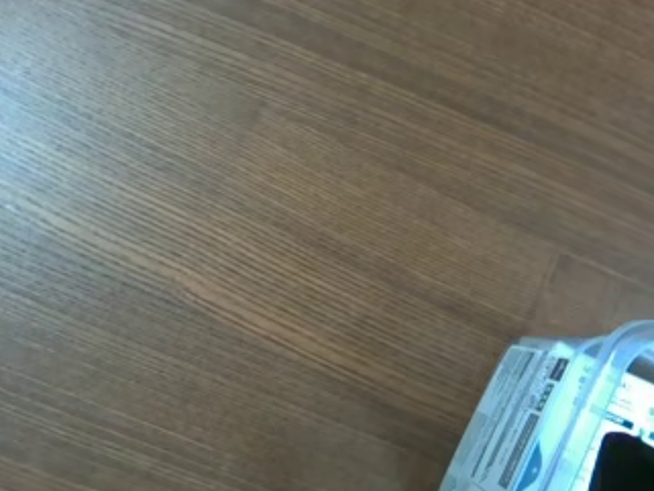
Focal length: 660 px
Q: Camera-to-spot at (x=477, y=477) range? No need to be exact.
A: 280 mm.
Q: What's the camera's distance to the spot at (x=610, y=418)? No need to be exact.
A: 286 mm.
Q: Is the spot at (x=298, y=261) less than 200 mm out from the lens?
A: No.
